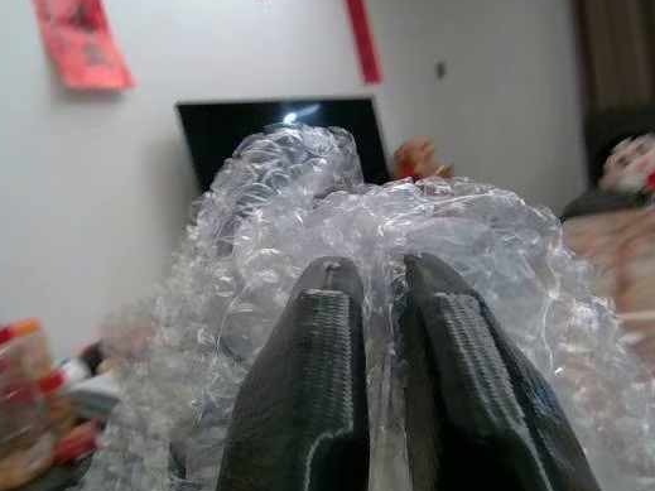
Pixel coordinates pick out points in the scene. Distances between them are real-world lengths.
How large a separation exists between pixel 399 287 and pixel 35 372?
1.089 meters

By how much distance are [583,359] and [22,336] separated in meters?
1.081

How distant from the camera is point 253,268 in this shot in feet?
0.413

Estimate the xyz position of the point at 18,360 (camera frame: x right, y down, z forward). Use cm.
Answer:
(-56.9, 21.2, 95.1)

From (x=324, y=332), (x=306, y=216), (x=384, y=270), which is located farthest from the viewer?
(x=306, y=216)

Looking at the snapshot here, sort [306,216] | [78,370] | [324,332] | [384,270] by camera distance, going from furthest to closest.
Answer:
[78,370] → [306,216] → [384,270] → [324,332]

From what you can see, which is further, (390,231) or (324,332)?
(390,231)

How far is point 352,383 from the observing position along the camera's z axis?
0.203ft

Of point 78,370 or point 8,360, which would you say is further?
point 78,370

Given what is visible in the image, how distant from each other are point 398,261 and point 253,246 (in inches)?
1.72

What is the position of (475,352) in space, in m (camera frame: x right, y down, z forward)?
(0.019, 0.014, 0.065)

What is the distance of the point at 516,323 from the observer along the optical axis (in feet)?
0.354

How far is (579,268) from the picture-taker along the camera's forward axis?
0.124m

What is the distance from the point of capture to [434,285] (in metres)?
0.080

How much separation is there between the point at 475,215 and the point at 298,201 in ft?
0.151

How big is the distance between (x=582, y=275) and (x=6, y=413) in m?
1.000

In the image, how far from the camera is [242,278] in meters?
0.126

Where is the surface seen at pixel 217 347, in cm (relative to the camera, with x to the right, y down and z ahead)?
(-2.6, 2.5, 12.4)

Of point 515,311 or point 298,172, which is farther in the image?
point 298,172

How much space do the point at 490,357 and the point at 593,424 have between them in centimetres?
5.9

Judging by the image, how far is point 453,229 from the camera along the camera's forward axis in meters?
0.116

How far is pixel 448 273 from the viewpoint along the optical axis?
8.6 cm

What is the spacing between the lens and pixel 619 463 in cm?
10.4
